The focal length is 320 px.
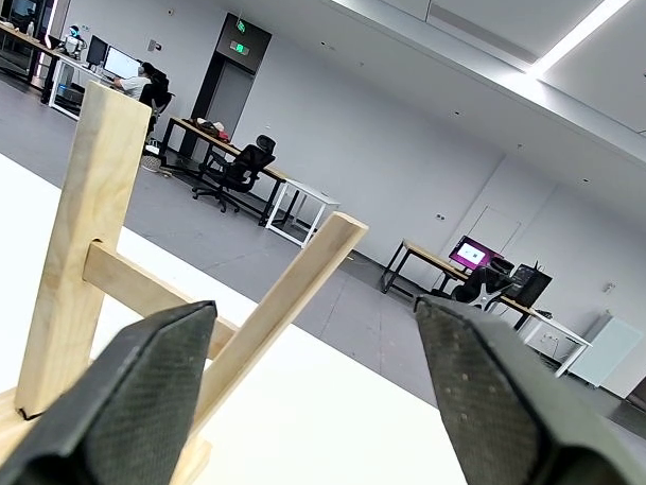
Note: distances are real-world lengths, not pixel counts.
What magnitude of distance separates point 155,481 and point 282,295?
108 millimetres

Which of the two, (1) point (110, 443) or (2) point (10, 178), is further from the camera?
(2) point (10, 178)

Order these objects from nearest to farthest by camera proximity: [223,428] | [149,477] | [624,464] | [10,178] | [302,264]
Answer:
[624,464] → [149,477] → [302,264] → [223,428] → [10,178]

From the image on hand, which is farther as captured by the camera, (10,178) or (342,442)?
(10,178)

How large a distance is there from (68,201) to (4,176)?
0.483m

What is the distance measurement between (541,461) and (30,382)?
0.283m

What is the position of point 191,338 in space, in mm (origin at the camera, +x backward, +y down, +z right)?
(-83, 25, -34)

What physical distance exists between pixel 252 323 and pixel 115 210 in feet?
0.395

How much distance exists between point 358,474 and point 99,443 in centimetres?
33.4

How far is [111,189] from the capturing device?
0.673 feet

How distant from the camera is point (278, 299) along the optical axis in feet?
0.560

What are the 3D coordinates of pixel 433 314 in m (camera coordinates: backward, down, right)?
(-0.087, 0.020, 0.031)

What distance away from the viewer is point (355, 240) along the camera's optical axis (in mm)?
164

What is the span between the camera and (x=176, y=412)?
0.245ft

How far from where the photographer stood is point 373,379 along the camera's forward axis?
47.3 centimetres

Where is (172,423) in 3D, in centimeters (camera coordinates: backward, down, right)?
(-7.3, 4.3, -3.6)

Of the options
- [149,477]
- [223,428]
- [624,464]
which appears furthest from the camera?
[223,428]

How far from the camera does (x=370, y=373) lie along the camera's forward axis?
0.484 m

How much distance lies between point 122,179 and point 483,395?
228 mm

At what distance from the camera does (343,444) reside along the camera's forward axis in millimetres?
332

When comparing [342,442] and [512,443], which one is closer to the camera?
[512,443]

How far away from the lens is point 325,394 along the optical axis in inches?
15.44

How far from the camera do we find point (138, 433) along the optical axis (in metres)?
0.060
